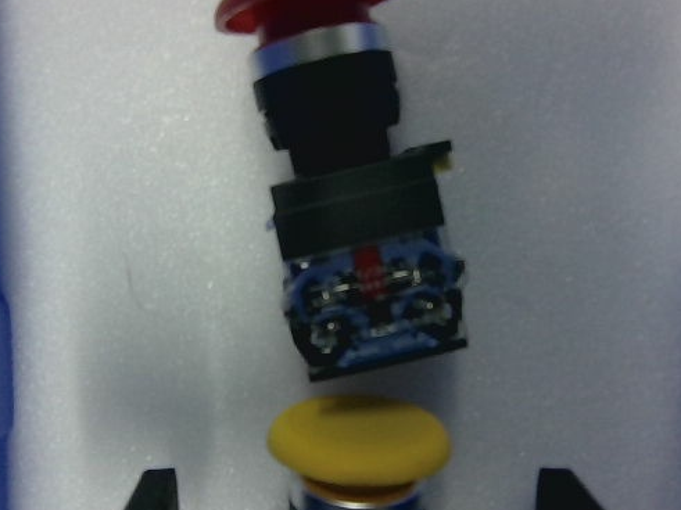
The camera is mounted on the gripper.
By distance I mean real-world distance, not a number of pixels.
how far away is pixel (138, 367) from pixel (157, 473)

2.7 cm

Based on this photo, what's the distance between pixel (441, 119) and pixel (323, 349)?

6.2 cm

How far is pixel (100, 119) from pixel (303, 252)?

6.4 cm

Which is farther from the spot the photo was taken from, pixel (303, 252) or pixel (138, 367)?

pixel (138, 367)

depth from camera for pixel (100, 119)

15.0 cm

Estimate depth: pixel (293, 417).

14.4 cm

